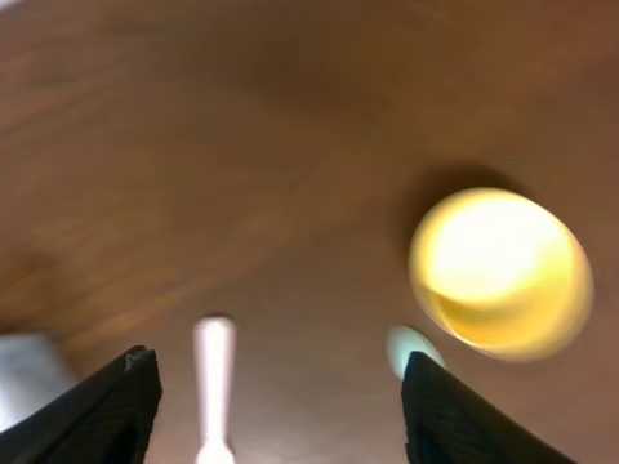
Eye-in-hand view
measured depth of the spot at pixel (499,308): 36 cm
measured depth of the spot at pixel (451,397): 7 cm
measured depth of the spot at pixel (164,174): 37 cm
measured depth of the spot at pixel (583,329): 36 cm
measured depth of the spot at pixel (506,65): 39 cm
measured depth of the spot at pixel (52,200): 37 cm
